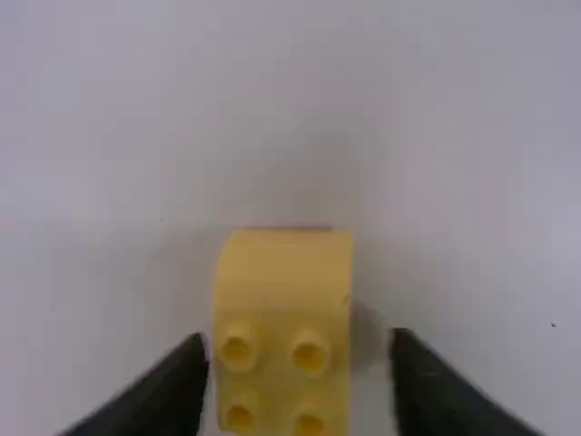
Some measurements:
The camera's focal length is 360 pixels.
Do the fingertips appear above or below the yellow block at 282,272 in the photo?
Below.
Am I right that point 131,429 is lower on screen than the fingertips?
Yes.
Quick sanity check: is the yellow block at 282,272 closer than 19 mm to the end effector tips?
No.
